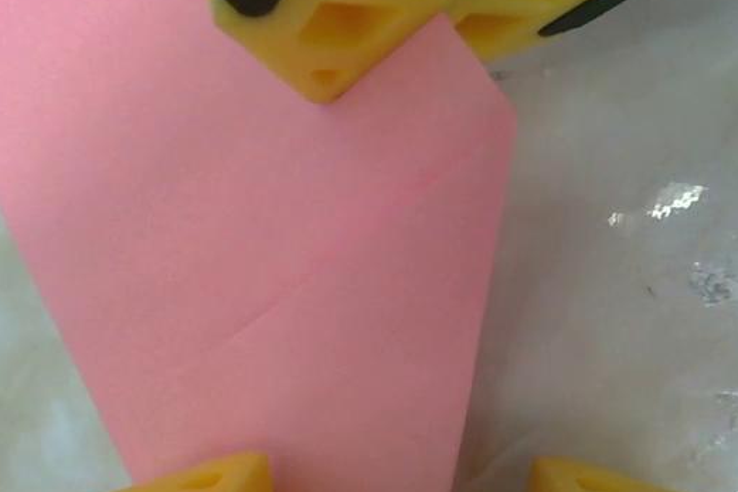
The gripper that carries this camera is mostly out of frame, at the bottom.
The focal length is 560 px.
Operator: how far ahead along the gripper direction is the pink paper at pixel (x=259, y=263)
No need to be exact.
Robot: 22 mm
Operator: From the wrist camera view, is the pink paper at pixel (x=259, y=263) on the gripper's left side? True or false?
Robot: True
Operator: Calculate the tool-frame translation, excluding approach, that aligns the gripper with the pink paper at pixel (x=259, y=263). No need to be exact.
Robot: 25 mm left, 30 mm up
